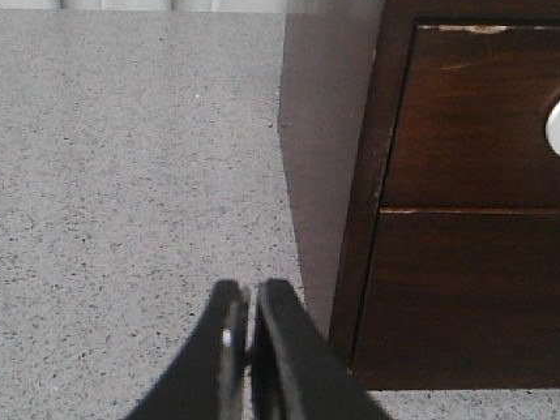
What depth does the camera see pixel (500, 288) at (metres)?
Depth: 0.296m.

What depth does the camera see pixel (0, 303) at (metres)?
Depth: 0.363m.

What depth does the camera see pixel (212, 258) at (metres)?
Depth: 0.403m.

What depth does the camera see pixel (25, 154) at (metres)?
Depth: 0.473m.

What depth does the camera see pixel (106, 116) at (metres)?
Depth: 0.523m.

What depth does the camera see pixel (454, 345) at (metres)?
Depth: 0.319m.

